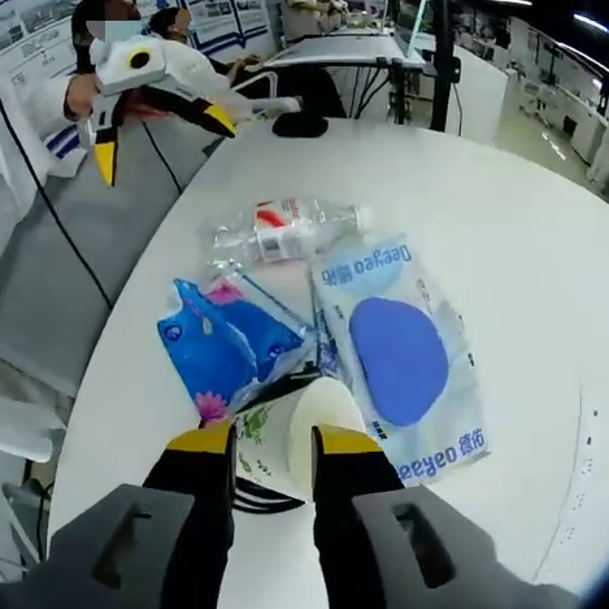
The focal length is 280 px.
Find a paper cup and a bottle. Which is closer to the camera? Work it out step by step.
Paper cup: at (274, 429), depth ≈ 12.9 cm
Bottle: at (292, 227), depth ≈ 24.2 cm
Depths: 12.9 < 24.2
Closer: paper cup
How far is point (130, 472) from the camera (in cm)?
20.6
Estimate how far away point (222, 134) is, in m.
0.268
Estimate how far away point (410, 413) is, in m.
0.175
